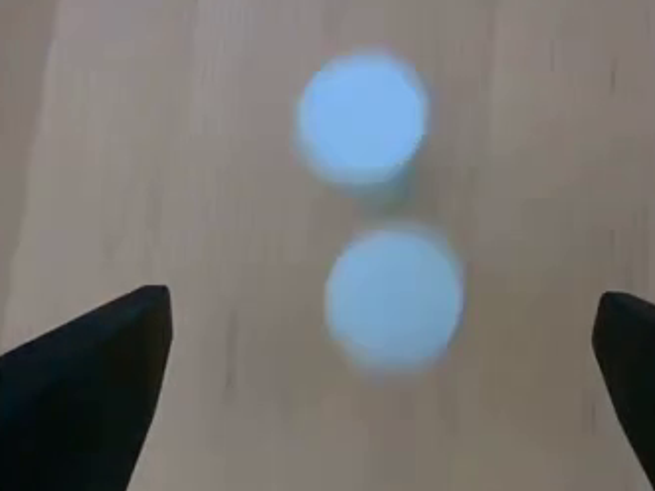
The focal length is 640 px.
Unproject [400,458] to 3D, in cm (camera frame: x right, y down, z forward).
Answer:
(2.1, 6.0, 18.4)

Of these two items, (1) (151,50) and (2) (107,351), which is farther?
(1) (151,50)

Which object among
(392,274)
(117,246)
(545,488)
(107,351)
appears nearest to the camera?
(107,351)

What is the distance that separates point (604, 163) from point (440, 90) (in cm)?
5.1

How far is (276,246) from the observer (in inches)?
7.58

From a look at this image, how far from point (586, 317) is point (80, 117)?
6.51 inches

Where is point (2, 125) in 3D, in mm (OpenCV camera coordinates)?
(-106, -39, 207)

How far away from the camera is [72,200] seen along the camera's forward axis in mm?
202

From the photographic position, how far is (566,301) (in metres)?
0.18

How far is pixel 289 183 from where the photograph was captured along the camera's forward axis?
0.634 feet

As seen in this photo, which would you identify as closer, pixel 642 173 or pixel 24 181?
pixel 642 173

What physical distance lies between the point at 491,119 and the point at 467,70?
0.65 inches

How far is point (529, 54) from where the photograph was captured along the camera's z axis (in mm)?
186

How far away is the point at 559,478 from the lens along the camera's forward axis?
0.18m

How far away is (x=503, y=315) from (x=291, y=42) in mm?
103

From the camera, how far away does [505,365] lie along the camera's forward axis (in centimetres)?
18.2

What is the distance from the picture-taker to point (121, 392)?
87 millimetres

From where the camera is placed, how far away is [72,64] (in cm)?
20.5

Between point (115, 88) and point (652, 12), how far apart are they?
0.539 ft

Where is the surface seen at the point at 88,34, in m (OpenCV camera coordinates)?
(-0.078, -0.069, 0.205)

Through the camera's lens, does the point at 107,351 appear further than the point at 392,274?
No

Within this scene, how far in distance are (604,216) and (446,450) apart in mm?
79

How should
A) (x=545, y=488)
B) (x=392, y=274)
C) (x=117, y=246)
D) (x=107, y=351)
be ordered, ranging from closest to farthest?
1. (x=107, y=351)
2. (x=392, y=274)
3. (x=545, y=488)
4. (x=117, y=246)
